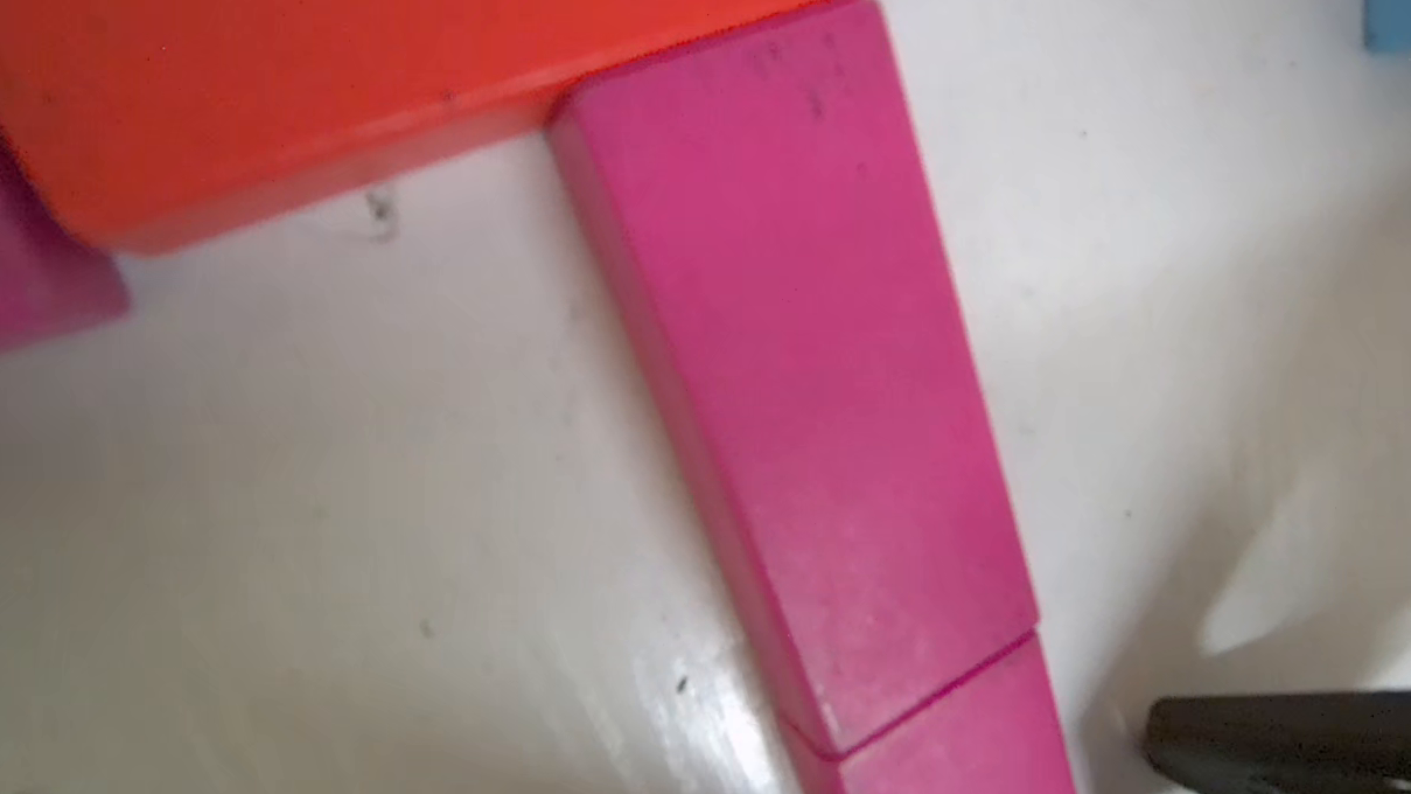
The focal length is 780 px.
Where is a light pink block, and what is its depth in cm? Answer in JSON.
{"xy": [735, 151], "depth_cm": 6.4}
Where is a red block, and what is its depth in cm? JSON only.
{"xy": [245, 9], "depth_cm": 5.0}
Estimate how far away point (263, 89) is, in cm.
5.1
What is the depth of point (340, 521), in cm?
6.8
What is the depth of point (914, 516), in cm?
7.7
